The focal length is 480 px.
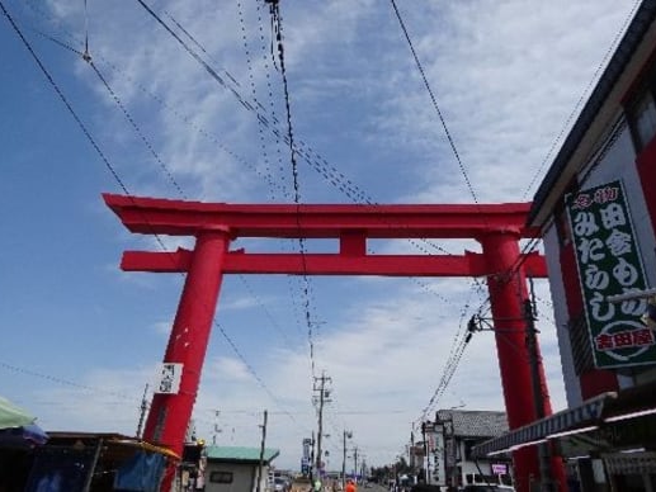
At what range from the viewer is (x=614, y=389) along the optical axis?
8.48 m

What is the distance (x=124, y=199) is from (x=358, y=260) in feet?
22.2

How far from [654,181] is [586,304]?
215cm

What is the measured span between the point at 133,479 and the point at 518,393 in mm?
8657

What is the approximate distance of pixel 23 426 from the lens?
6.48 metres

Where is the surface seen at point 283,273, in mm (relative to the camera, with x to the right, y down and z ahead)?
(-1269, 768, 13607)

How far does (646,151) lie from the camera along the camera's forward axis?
7.88 meters

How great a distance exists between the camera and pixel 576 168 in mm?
10248

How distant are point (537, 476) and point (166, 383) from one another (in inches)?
348

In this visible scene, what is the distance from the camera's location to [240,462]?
26.5m

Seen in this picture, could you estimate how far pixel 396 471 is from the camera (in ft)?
251

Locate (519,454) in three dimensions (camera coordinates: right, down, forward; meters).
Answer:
(4.38, 4.79, 11.31)

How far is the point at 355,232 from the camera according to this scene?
1365cm

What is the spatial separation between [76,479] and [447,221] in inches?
405

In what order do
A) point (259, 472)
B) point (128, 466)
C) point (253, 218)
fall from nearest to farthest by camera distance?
point (128, 466) < point (253, 218) < point (259, 472)

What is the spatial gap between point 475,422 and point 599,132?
1360 inches

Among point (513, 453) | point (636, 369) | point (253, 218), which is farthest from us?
point (253, 218)

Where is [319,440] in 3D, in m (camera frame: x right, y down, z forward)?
(-0.64, 13.10, 32.60)

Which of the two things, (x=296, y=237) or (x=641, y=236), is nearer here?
(x=641, y=236)

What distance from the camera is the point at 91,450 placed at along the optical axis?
24.9ft

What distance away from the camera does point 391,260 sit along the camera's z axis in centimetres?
1325

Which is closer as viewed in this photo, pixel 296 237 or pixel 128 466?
pixel 128 466
